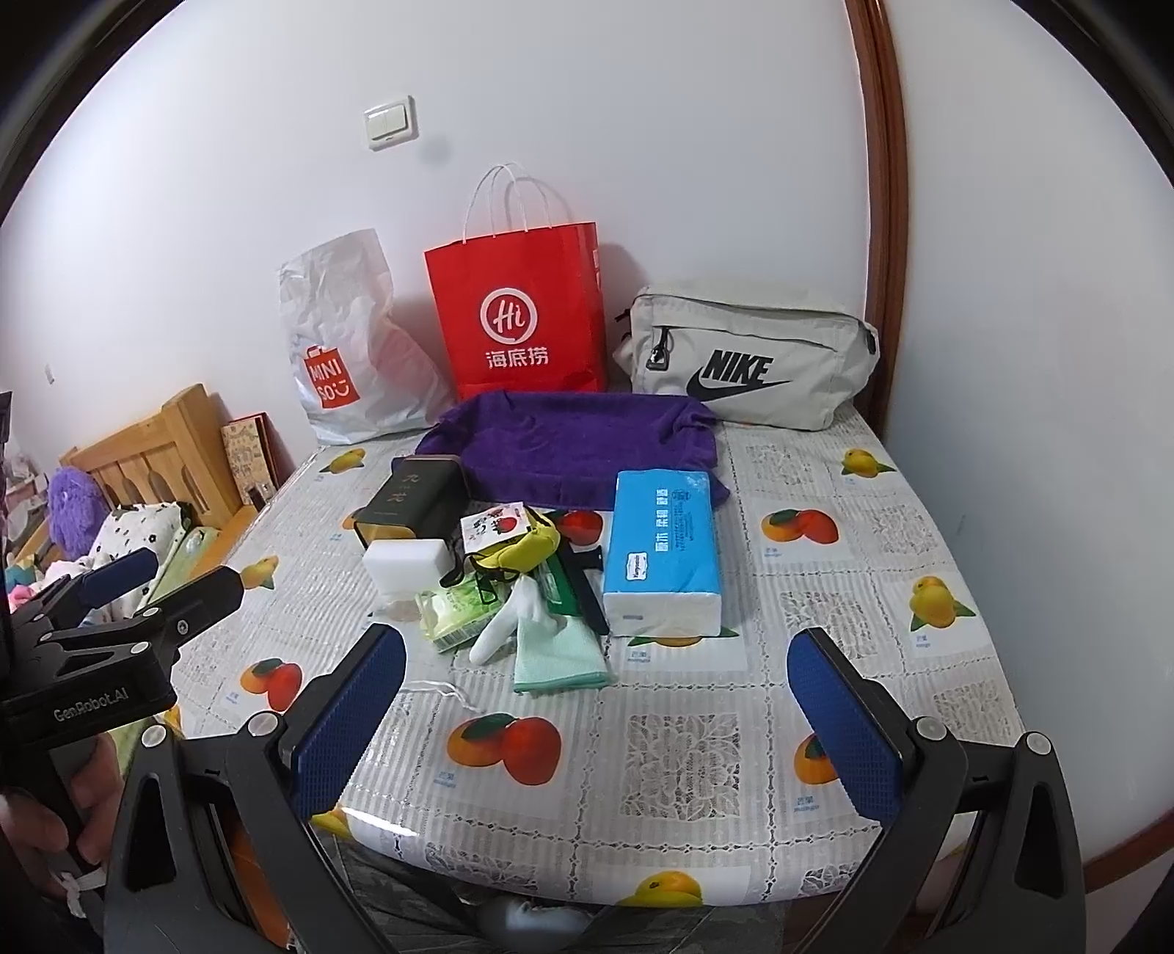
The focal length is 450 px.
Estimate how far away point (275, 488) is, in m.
0.850
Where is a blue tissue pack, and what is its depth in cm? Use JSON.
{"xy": [664, 550], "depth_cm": 34.5}
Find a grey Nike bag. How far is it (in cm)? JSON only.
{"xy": [741, 363], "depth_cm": 56.3}
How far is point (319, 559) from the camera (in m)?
0.456
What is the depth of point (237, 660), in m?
0.336
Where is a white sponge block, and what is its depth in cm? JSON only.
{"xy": [410, 564], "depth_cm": 37.9}
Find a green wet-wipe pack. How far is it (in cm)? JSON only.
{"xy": [455, 620], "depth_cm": 33.9}
